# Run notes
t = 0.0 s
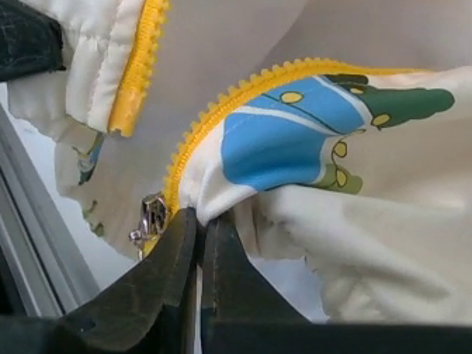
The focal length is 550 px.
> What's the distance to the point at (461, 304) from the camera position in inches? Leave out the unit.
5.9
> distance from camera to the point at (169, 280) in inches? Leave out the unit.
3.8
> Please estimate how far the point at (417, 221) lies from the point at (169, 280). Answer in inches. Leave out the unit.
3.4
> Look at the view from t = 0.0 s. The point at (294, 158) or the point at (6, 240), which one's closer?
point at (294, 158)
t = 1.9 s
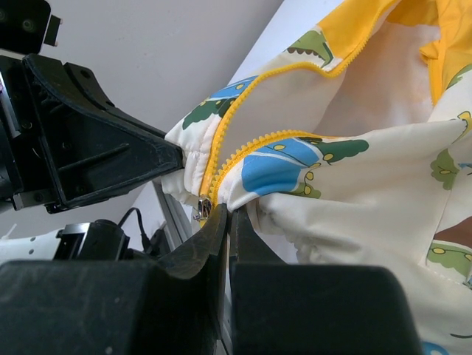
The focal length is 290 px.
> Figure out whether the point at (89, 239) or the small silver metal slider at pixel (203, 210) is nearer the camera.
small silver metal slider at pixel (203, 210)
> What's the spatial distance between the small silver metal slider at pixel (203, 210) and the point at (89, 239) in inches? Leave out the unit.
10.7
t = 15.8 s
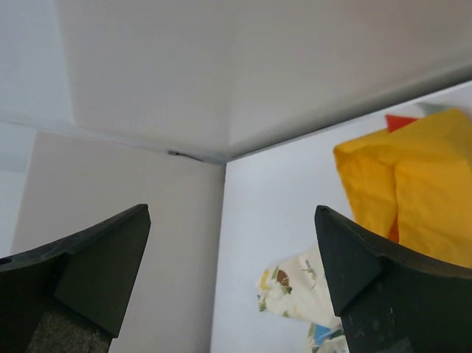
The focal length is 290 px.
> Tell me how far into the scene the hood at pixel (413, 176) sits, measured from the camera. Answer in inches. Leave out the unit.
16.4
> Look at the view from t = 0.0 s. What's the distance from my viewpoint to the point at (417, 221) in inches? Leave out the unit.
6.2
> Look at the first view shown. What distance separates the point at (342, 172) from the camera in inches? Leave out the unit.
5.9
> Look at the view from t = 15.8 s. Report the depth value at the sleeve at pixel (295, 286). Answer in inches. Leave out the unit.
23.4
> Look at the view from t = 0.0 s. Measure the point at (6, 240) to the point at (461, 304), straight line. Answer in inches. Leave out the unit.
13.1
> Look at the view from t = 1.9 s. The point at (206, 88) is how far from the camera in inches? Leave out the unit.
25.5
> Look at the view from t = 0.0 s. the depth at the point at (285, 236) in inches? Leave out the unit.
5.8
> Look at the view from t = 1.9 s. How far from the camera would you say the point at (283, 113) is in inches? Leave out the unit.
7.7
